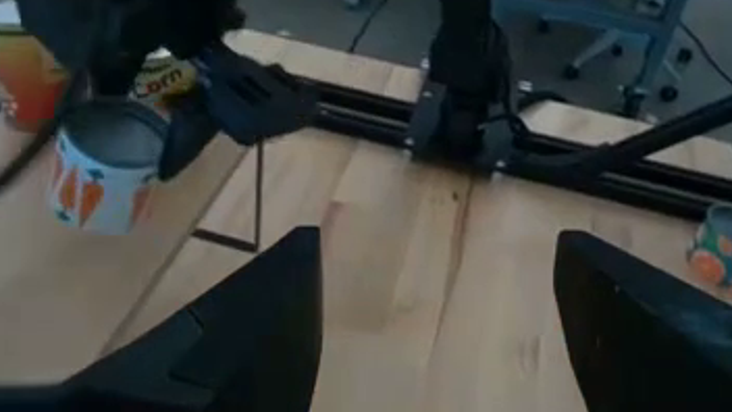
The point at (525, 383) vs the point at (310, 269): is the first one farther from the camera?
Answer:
yep
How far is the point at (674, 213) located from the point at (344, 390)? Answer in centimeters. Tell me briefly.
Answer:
Straight line: 45.4 centimeters.
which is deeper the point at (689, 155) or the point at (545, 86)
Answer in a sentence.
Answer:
That's the point at (545, 86).
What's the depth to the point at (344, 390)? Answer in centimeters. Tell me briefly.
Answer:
Maybe 56.6 centimeters.
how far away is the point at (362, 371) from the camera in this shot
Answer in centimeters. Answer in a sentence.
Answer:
It's roughly 58.2 centimeters from the lens.
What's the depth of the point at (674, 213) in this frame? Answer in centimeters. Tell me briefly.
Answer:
77.4 centimeters from the camera.
